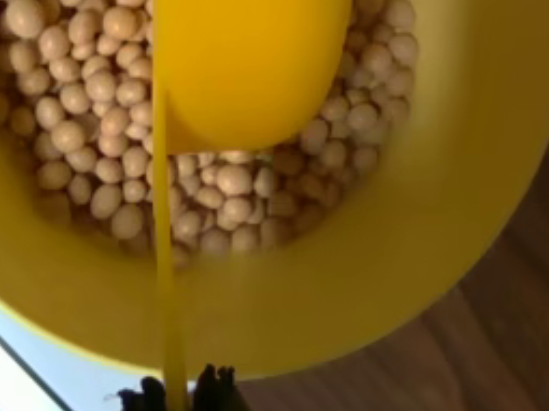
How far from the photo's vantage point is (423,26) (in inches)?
5.99

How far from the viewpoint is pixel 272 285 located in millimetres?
150

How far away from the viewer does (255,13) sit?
108mm

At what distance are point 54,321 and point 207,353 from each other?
0.029 m

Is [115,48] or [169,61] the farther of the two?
[115,48]

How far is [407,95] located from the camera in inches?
6.24

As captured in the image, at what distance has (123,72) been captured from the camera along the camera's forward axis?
14.3cm

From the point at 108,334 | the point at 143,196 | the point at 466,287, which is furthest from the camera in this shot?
the point at 466,287

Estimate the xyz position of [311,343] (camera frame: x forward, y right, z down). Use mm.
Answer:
(133, 6, 26)

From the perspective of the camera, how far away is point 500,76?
0.136m

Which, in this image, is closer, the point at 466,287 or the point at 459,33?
the point at 459,33

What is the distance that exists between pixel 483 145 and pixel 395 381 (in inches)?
4.40

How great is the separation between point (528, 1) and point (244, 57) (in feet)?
0.172

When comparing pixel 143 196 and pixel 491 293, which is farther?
pixel 491 293

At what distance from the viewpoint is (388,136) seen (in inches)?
6.32

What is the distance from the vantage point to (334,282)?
14.5 cm

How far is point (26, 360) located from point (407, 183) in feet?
0.347

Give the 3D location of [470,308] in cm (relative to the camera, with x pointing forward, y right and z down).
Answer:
(23.0, 6.0, 3.2)

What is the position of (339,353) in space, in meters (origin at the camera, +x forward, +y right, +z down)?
(0.130, 0.011, 0.027)

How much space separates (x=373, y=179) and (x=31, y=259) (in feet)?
0.248

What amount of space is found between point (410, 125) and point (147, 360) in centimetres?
7.6

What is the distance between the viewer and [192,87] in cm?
11.0

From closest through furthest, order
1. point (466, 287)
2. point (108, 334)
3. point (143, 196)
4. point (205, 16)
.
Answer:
point (205, 16) < point (108, 334) < point (143, 196) < point (466, 287)
